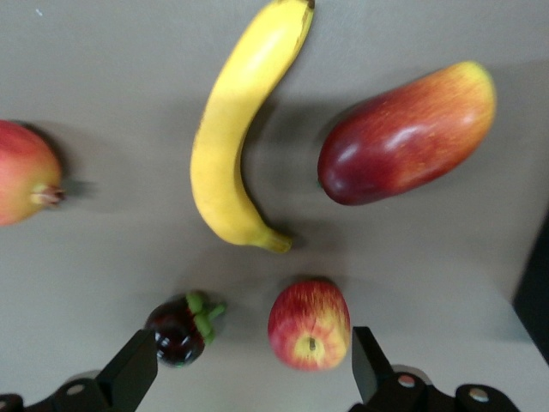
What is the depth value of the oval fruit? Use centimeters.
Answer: approximately 19.4 centimeters
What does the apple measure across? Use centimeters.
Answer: approximately 6.9 centimeters
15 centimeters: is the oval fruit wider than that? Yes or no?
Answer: no
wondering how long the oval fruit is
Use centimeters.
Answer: approximately 11.6 centimeters
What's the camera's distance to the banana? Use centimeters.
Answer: approximately 22.7 centimeters
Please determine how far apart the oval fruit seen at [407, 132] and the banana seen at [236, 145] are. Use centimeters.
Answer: approximately 11.0 centimeters
